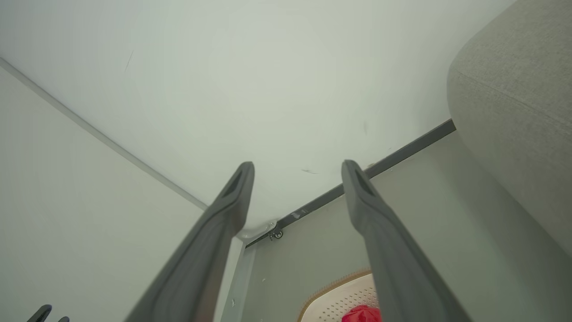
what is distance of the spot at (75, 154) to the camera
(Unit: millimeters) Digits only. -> 779
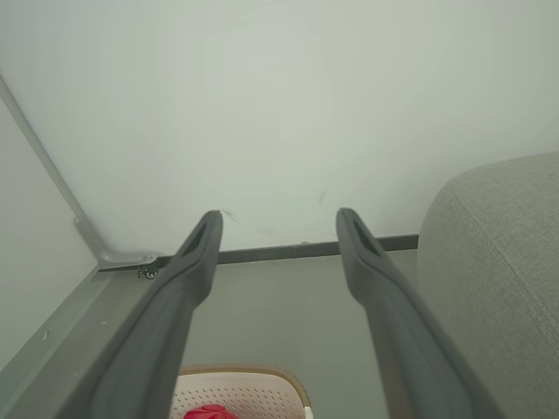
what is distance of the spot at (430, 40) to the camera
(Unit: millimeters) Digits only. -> 540
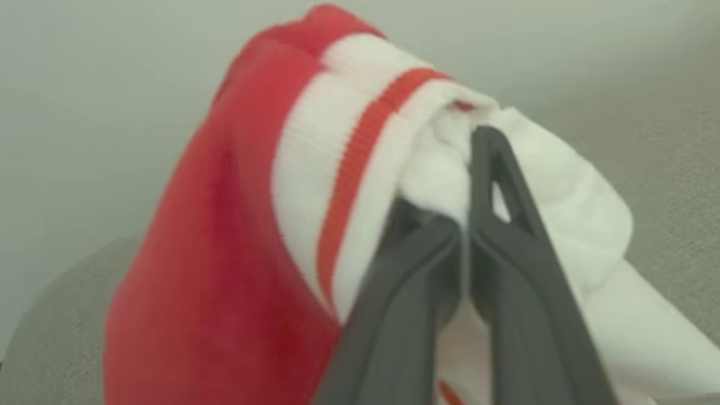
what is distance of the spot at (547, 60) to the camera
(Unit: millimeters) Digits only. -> 692
